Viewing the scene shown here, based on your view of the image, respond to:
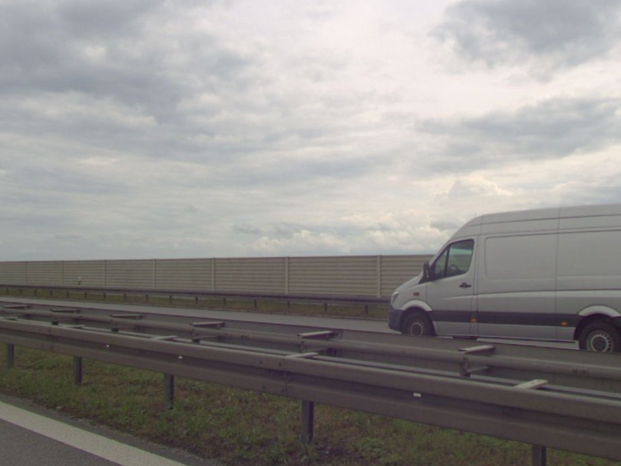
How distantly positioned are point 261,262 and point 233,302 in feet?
6.99

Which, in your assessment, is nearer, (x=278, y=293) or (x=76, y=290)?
(x=278, y=293)

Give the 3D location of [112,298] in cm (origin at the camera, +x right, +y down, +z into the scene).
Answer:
(-1047, 341, 3577)

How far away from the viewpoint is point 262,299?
27.0m

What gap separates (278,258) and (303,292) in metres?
2.06

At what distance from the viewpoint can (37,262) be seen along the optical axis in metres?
44.6

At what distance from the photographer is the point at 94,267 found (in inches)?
1563

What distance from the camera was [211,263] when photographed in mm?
31982

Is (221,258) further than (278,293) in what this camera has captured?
Yes

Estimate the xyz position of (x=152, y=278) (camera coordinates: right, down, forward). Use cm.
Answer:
(-828, 234, 3562)

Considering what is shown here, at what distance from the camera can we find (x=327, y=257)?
2718 cm

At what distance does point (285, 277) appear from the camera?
28759mm

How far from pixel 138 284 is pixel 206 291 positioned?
847cm

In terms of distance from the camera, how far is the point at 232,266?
31191 mm

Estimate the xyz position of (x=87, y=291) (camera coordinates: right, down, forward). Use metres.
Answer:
(-11.98, 3.08, 36.50)

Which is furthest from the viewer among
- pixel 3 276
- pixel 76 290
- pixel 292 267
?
pixel 3 276

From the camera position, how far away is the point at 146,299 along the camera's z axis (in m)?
33.9

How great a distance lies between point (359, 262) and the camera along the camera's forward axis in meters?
26.1

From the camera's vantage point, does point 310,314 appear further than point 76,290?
No

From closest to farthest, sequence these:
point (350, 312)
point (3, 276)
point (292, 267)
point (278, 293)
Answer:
point (350, 312) → point (278, 293) → point (292, 267) → point (3, 276)

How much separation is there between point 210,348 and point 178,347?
58 cm

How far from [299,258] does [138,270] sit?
1227cm

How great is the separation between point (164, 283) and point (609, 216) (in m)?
27.5
